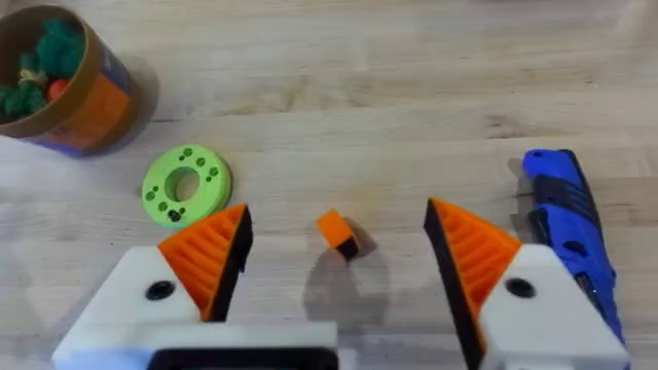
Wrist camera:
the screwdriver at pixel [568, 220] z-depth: 12.2 inches
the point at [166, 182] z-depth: 15.2 inches
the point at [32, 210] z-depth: 16.4 inches
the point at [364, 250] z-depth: 14.1 inches
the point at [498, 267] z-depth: 5.2 inches
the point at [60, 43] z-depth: 14.3 inches
